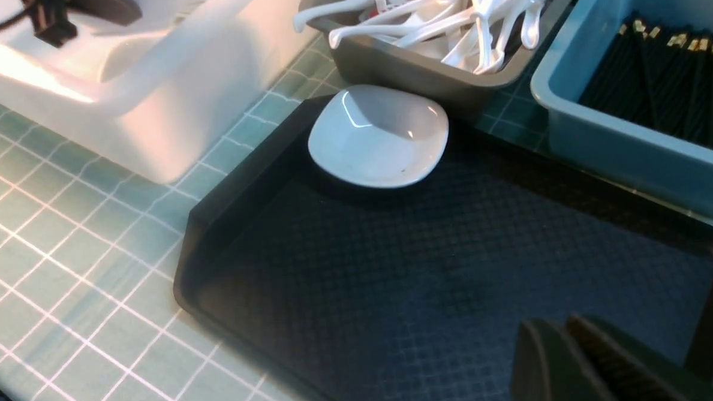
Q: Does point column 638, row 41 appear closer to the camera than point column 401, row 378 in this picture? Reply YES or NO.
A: NO
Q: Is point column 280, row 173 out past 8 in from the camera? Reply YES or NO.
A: YES
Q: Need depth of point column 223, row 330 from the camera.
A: 17.2 in
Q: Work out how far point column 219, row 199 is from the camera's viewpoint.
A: 19.3 in
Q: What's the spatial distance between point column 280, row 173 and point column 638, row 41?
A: 16.6 in
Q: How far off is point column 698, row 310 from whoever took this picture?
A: 17.0 in
